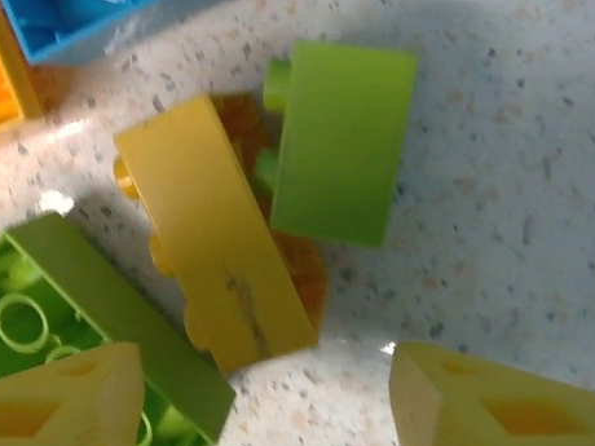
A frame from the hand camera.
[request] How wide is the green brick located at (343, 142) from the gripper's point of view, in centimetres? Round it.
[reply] 2 cm
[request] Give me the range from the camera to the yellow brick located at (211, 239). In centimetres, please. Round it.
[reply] 9 cm
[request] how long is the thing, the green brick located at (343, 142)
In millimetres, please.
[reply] 31 mm
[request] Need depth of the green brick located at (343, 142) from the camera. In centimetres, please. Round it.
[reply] 8 cm
